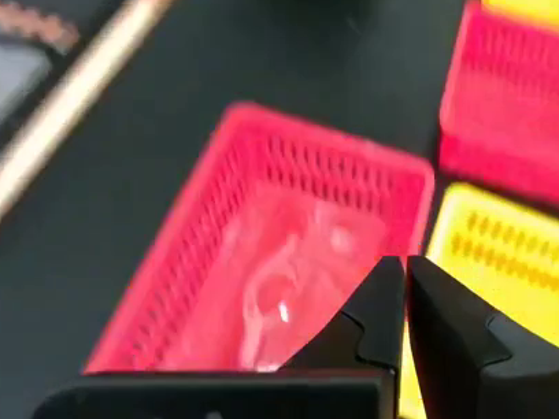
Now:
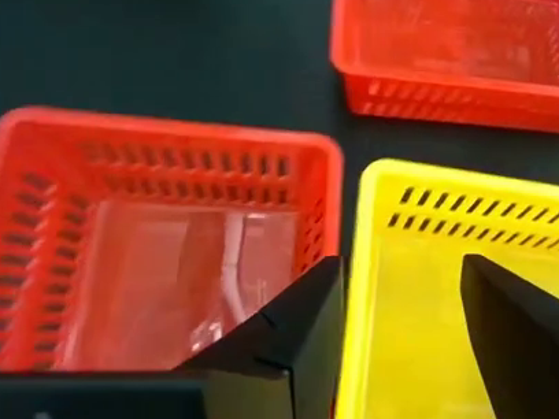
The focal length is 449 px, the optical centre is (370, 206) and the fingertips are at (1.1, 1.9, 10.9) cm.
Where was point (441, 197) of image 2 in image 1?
[499, 227]
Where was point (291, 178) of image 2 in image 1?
[393, 196]
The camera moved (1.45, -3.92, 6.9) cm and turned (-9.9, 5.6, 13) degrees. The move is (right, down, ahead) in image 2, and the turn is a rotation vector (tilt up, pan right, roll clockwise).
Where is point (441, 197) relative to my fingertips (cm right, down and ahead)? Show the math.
Match in image 1: (499, 227)
Lens distortion: small
Corrected for the turn = (499, 227) rotated by (9.9, -5.6, -13) degrees = (447, 126)
Disparity in y = 126 - 197 = -71 px
Pixels from centre = 126 - 206 = -80 px
Depth = (focal length * move down - pixels from centre * move ahead) / disparity = (449 * (-3.92) - (-80) * 6.9) / (-71) = (-1760.08 - (-552)) / (-71) = -1208.08 / (-71) = 17.0 cm
Right of the camera = (x - centre x) * depth / focal length = (441 - 370) * 17.0 / 449 = 2.7 cm
Down from the camera = (y - centre y) * depth / focal length = (197 - 206) * 17.0 / 449 = -0.3 cm
Offset = (right, down, depth) - fingertips = (2.7, -0.3, 17.0) - (1.1, 1.9, 10.9) = (1.6, -2.2, 6.1) cm
Between the fingers? no
